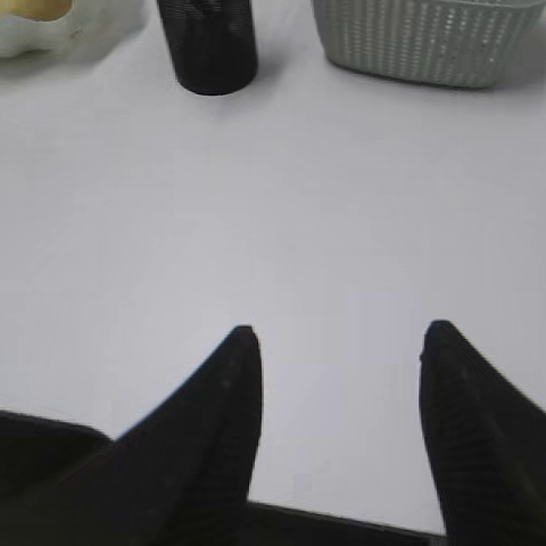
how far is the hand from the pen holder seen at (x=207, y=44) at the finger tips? 40.0 cm.
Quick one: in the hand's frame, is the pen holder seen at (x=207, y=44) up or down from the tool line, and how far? Up by 3.8 cm.
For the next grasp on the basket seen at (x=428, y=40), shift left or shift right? Right.
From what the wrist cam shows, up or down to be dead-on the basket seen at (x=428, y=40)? Up.
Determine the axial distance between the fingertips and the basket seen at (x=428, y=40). 38.4 cm.
